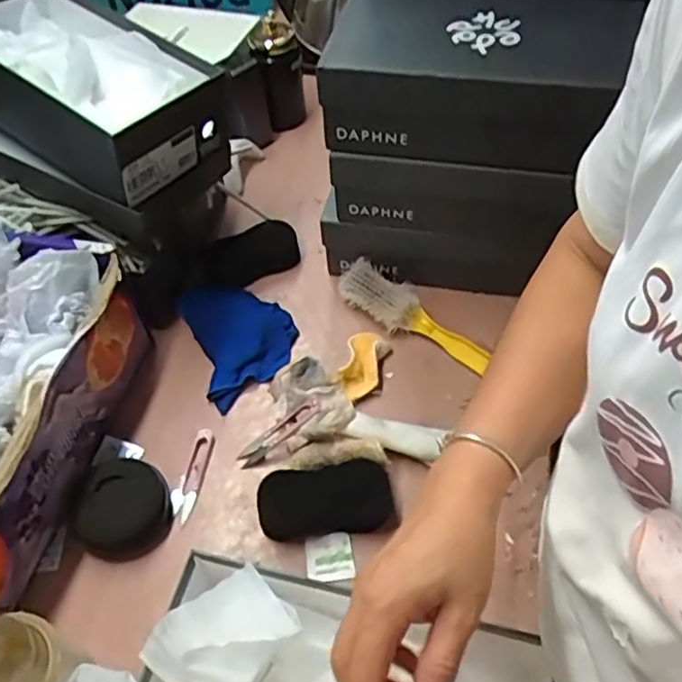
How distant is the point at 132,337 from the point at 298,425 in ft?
0.689

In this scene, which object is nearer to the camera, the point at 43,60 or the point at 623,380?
the point at 623,380

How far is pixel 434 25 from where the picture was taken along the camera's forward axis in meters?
0.647

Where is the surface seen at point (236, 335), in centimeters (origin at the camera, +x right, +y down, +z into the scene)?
(-12.0, -0.6, 75.3)

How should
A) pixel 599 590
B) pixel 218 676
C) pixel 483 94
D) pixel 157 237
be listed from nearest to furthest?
pixel 599 590 < pixel 218 676 < pixel 483 94 < pixel 157 237

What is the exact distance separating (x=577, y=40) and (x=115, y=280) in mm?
507

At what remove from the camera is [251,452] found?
0.682 m

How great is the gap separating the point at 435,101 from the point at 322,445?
351 mm

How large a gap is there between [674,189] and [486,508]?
0.648 feet

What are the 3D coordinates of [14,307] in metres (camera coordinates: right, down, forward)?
(-0.322, -0.033, 0.649)

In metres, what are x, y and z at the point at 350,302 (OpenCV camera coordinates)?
(0.011, -0.047, 0.796)

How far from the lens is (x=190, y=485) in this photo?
0.670 meters

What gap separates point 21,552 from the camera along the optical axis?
0.583 meters

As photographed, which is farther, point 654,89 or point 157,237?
point 157,237

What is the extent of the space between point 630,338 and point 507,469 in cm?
13.0

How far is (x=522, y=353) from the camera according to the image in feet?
1.397

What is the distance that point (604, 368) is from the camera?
311mm

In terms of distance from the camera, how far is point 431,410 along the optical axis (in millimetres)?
711

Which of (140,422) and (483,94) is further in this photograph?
(140,422)

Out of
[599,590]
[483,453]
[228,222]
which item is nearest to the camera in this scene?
[599,590]

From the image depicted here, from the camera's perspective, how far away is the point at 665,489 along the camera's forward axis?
0.927ft

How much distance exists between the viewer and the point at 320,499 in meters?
0.636

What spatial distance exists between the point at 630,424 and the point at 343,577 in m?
0.382
